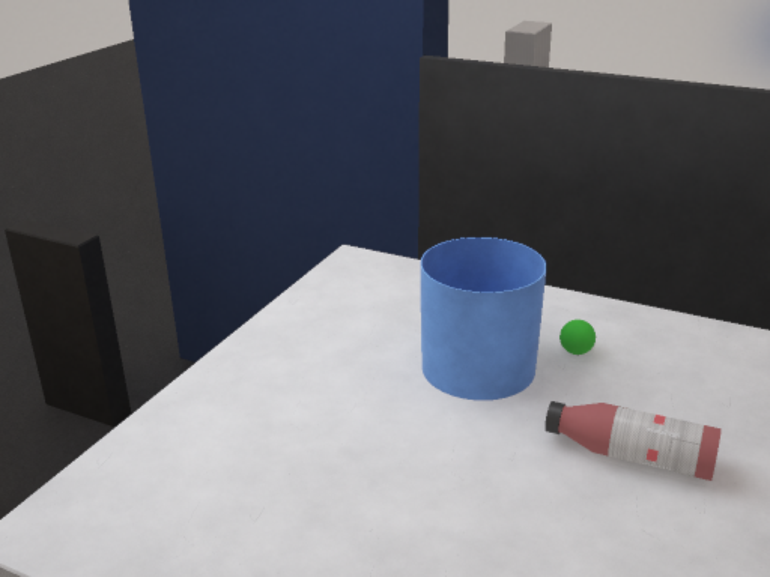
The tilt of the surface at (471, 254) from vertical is 0 degrees.
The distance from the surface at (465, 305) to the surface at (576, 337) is 0.17 meters.
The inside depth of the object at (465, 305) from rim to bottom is 0.12 meters.
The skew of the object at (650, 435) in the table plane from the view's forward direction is 66 degrees.
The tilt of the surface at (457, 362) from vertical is 1 degree.
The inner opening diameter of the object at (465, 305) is 0.13 meters.
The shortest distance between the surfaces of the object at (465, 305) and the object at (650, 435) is 0.06 meters.
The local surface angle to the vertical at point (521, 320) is 1 degree.
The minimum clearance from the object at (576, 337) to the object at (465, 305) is 0.03 meters.
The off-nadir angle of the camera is 62 degrees.
